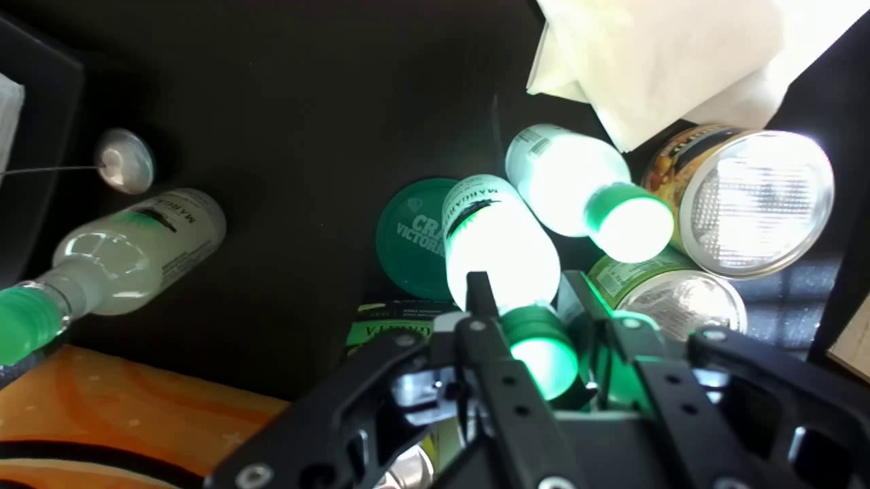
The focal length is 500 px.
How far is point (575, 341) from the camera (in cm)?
15.4
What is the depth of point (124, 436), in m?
0.299
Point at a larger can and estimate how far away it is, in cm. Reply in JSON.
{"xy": [741, 180], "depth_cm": 27.9}
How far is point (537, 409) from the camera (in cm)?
8.9
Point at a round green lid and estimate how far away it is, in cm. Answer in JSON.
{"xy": [409, 238], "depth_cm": 34.2}
